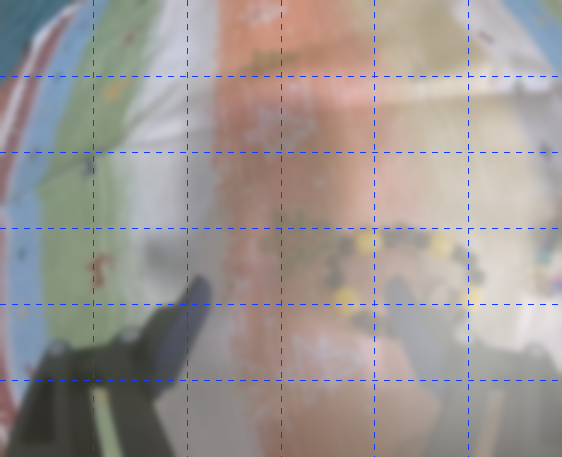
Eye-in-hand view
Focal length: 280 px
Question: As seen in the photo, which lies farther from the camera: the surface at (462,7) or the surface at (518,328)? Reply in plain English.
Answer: Of the two, the surface at (462,7) and the surface at (518,328), the farther is the surface at (462,7).

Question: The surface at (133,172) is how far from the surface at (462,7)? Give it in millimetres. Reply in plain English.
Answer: The surface at (462,7) and the surface at (133,172) sit about 326 mm from each other.

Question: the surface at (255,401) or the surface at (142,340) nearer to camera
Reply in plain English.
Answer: Out of the surface at (255,401) and the surface at (142,340), closest to the camera is the surface at (142,340).

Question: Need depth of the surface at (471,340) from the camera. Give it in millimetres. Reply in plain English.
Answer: Measured from the camera, the surface at (471,340) is 66 mm away.

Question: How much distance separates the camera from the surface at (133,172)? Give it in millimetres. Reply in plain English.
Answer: Looking through the camera, the surface at (133,172) is about 170 mm away.

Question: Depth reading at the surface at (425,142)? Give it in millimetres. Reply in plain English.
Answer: The distance between the lens and the surface at (425,142) is 148 mm.

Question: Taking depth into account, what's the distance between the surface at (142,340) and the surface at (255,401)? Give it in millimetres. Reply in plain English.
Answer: The vector from the surface at (142,340) to the surface at (255,401) has a length of 84 mm.

